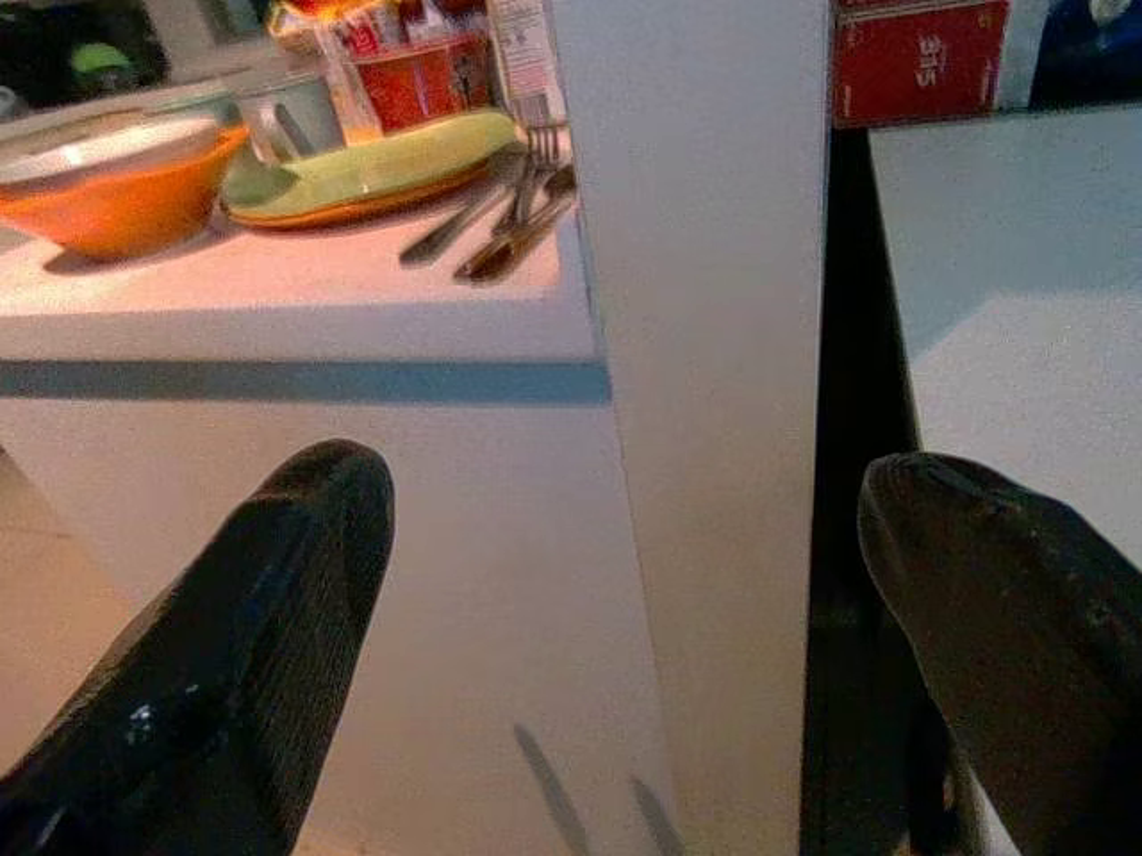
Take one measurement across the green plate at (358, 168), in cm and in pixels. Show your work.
Physical span ≈ 21.6 cm
Edges: (222, 190), (504, 145)
Apparent span = √((504 - 222)² + (190 - 145)²) = 286 px
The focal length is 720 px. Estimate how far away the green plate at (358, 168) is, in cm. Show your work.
Depth = focal length · physical span / apparent span = 720 · 21.6 / 286 = 54.4 cm
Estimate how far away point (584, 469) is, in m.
0.380
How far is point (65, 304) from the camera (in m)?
0.436
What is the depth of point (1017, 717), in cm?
7.2
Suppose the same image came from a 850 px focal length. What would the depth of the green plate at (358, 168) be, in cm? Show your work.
Depth = focal length · physical span / apparent span = 850 · 21.6 / 286 = 64.2 cm
